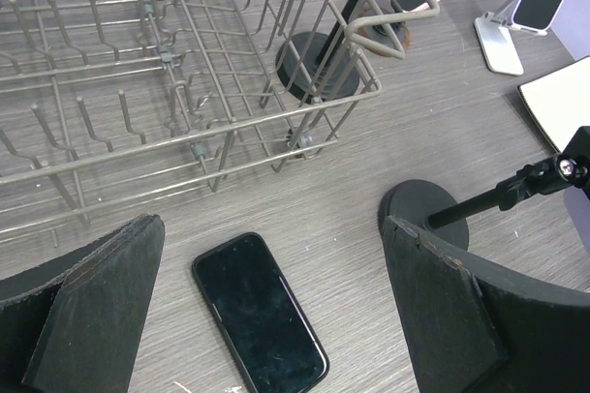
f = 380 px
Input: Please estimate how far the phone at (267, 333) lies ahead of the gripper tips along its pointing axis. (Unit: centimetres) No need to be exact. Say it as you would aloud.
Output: three centimetres
